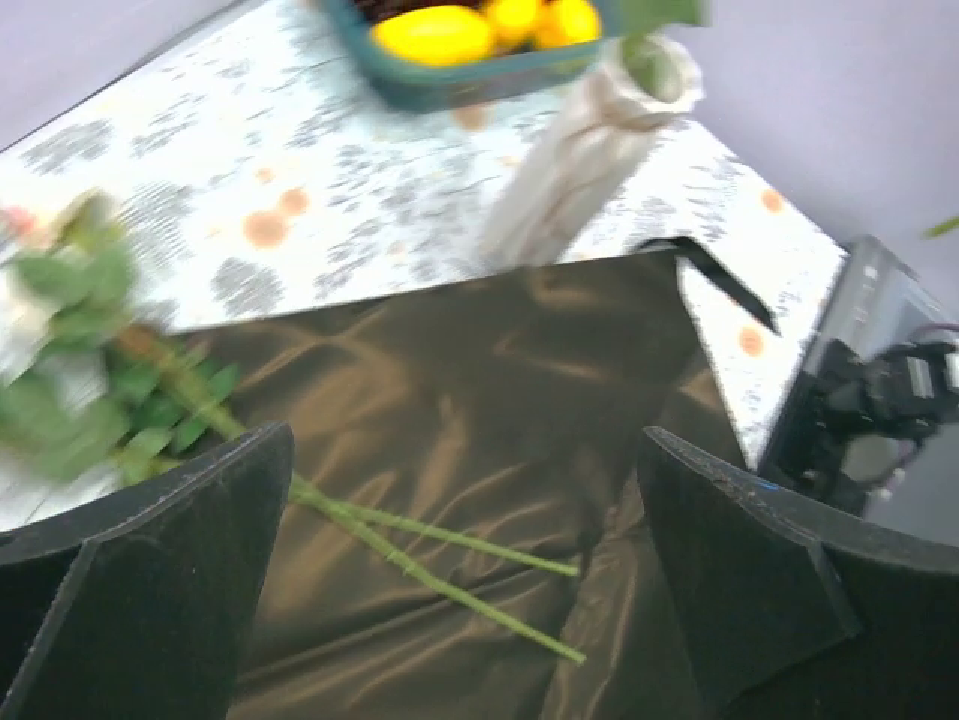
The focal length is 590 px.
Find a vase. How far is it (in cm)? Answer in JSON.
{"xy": [604, 131], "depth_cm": 41.1}
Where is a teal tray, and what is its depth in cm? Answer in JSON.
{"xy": [417, 89], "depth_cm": 58.0}
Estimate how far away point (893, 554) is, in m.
0.069
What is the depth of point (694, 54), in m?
0.736
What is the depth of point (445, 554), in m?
0.482
